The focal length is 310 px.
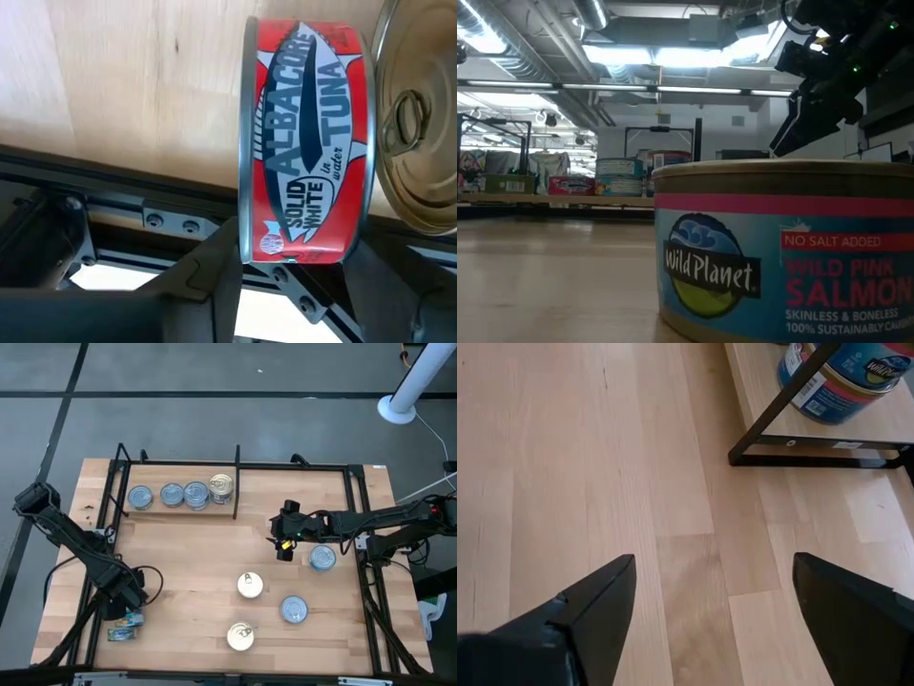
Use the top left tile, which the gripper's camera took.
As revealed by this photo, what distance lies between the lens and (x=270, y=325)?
0.957 ft

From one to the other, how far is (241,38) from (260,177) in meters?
0.083

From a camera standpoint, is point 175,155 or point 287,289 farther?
point 175,155

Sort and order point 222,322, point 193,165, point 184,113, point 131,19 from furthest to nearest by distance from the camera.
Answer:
1. point 193,165
2. point 184,113
3. point 131,19
4. point 222,322

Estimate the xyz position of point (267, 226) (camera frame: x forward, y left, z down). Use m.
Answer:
(0.079, -0.010, 0.014)

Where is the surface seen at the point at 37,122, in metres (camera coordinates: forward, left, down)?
(0.178, 0.104, -0.027)

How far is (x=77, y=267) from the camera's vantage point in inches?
8.69

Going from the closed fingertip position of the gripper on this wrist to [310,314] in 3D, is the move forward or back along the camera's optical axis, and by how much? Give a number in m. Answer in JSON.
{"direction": "forward", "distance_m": 0.038}

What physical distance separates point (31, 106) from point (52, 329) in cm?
16.6

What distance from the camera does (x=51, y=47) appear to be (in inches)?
5.85

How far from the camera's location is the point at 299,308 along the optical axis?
150 millimetres

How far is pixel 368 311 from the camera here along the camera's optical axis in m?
0.069

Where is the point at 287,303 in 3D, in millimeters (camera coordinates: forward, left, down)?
(261, -51, 114)

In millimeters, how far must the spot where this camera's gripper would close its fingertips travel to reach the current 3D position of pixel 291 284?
56

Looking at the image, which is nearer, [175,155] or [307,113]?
[307,113]

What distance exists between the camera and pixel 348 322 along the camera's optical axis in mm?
135

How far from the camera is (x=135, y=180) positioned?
184 mm

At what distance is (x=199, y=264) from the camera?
0.068 meters

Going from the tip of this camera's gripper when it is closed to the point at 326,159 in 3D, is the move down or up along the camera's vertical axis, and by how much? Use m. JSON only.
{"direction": "up", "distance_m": 0.023}

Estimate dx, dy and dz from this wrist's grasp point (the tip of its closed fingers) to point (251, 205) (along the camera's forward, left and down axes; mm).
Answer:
(-31, 14, -12)

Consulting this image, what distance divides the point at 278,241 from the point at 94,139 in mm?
137

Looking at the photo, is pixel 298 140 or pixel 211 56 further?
pixel 211 56

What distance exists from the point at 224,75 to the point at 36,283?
13.3cm

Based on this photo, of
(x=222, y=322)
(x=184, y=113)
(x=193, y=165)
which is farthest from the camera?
(x=193, y=165)

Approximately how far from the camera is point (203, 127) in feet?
0.538

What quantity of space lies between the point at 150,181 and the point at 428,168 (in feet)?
0.472

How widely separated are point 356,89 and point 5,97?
0.177 m
